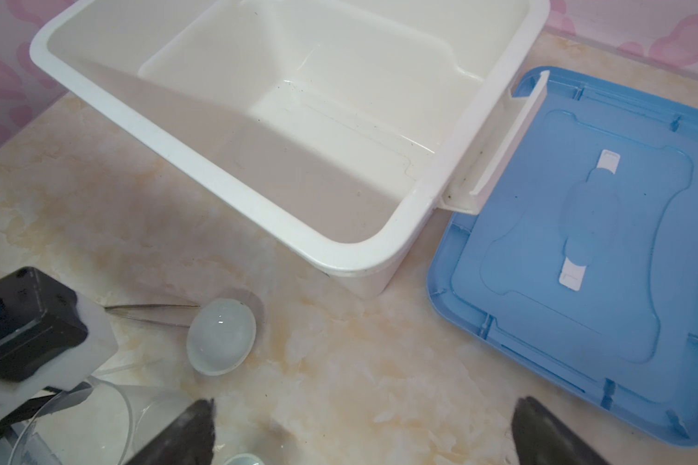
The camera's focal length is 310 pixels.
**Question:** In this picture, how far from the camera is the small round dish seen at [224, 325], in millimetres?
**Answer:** 305

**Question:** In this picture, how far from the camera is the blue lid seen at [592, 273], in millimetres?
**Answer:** 299

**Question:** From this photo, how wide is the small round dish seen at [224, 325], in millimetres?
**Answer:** 61

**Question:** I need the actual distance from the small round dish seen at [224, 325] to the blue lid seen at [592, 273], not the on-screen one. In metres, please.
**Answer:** 0.359

